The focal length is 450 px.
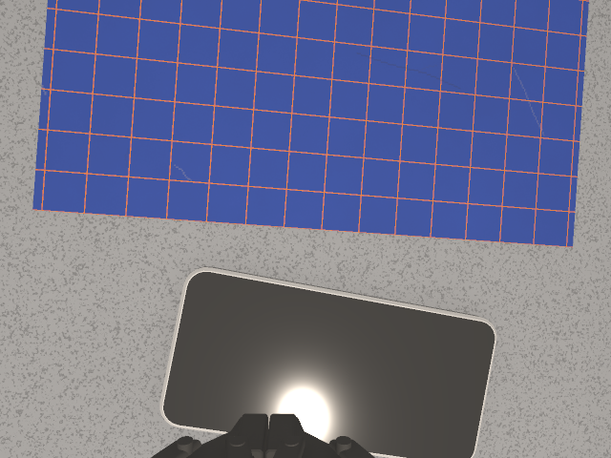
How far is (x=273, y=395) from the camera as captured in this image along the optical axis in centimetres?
21.7

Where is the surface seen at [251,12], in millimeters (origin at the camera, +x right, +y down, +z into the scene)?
(-27, -107, 223)

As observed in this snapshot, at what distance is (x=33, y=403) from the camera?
21.2cm

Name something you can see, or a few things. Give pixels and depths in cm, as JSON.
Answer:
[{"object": "phone", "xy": [327, 364], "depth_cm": 22.0}]

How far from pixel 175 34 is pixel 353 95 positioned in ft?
0.30

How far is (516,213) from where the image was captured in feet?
0.78

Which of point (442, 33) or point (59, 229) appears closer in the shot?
point (59, 229)

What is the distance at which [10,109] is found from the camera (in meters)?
0.21

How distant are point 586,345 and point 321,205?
0.17 metres

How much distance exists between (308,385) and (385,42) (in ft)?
0.58

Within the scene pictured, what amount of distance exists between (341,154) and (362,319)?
83 millimetres

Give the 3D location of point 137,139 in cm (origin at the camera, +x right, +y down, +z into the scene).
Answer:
(-8.1, -4.3, 21.7)

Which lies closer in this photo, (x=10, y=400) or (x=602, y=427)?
(x=10, y=400)

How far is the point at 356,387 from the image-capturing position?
221 mm

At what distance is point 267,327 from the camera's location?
0.22 metres

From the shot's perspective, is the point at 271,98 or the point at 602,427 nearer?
the point at 271,98

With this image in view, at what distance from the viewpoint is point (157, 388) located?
21.9cm

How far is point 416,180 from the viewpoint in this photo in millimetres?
232
